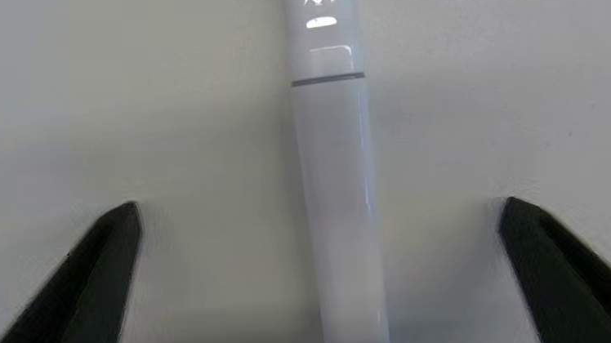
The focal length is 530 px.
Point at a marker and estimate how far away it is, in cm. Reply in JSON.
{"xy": [327, 114], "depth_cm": 11.9}
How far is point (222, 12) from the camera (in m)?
0.118
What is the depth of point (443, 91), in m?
0.121
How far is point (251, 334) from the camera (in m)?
0.135
